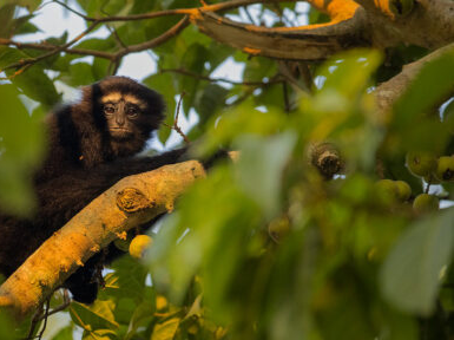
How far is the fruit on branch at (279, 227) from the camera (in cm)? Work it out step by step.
Edges: (288, 217), (270, 237)
Physical size ≈ 11.8 cm
Apparent size = √((288 − 270)² + (237 − 217)²) = 27 px
Focal length ≈ 1150 px
Depth = focal length × physical size ÷ apparent size = 1150 × 11.8 ÷ 27 = 502.6 cm
